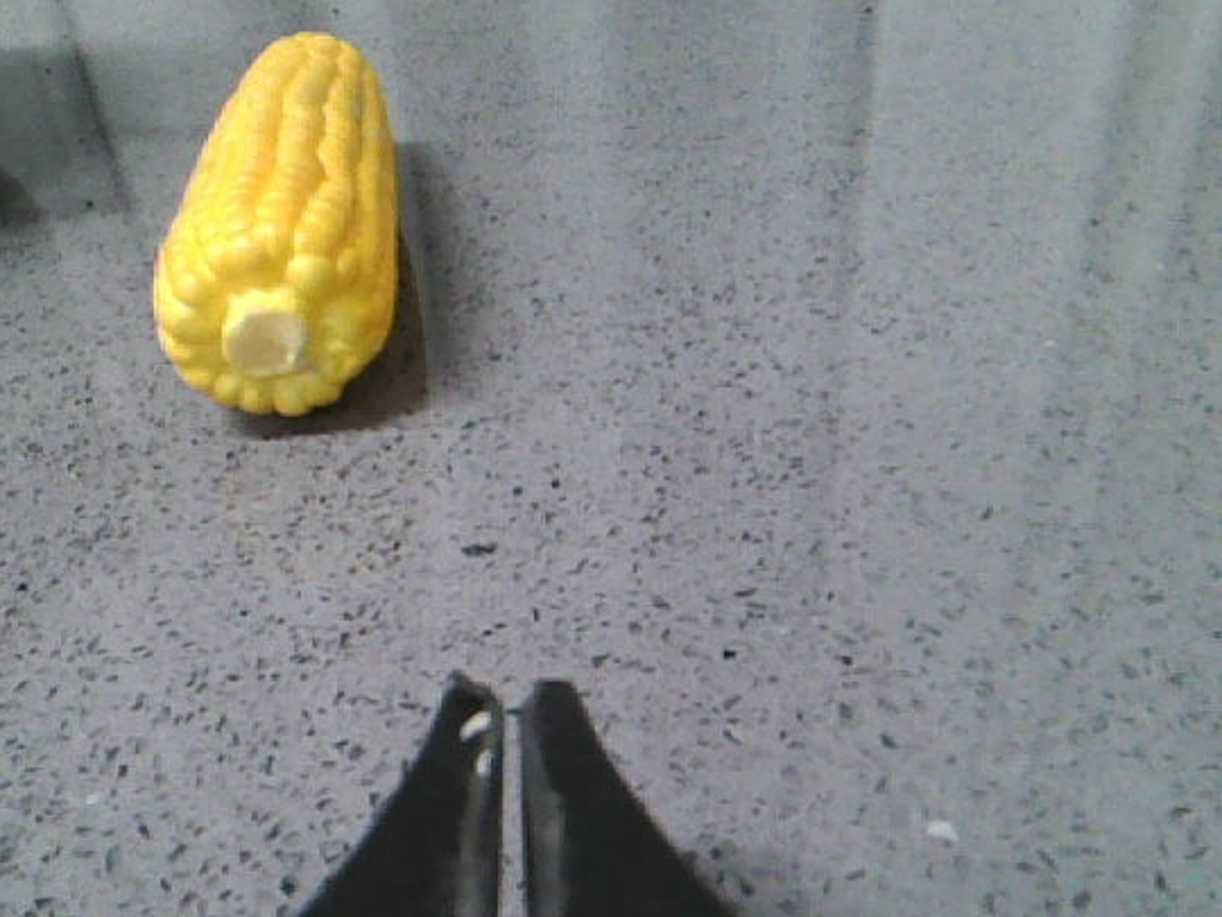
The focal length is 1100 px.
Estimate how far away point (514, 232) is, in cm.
30.6
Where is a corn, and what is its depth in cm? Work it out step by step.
Position in the image: (279, 250)
Edge pixels: (174, 220), (394, 228)
Apparent size = √((394 - 174)² + (228 - 220)²) = 220 px
Physical size ≈ 4.5 cm
Depth = focal length · physical size / apparent size = 1100 · 4.5 / 220 = 22.5 cm
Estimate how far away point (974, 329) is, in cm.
24.5
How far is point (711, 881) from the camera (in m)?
0.146
